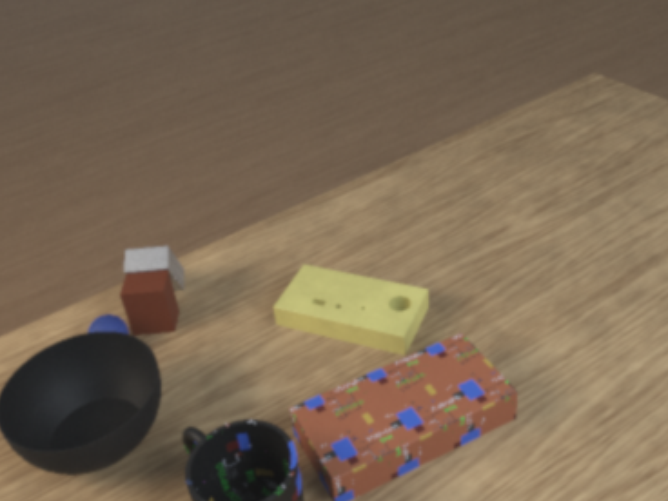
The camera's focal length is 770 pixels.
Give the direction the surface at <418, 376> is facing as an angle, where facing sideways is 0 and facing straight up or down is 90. 90°.
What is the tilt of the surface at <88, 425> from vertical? 90°.
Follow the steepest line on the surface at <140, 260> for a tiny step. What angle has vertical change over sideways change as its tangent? 32°.
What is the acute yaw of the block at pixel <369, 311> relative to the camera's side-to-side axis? 24°.
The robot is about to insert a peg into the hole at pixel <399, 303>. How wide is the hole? 2 cm.
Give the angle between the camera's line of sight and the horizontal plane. 37°.
